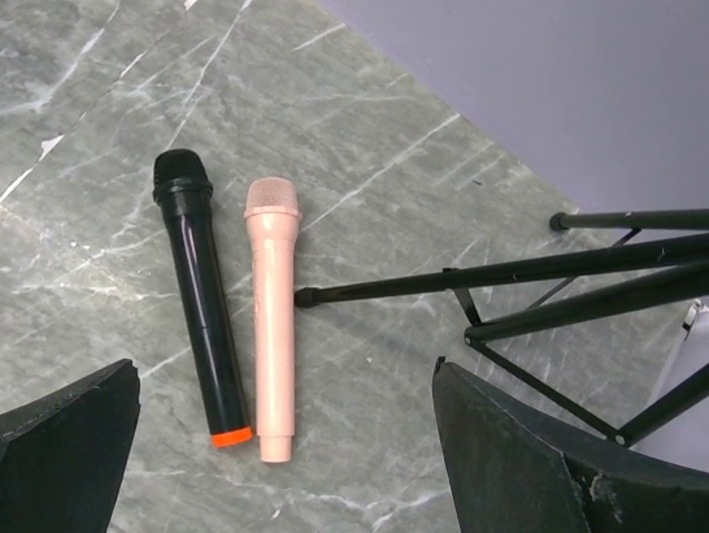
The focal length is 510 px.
> What is the fingertip distance to the peach-coloured microphone @ x=272, y=215, in inches? Just the number.
11.3
> For alignment with the black microphone @ x=182, y=194, would you move the gripper left or right?
left
> Depth of the black microphone @ x=182, y=194 from the viewer, in inches? Just the number.
16.0
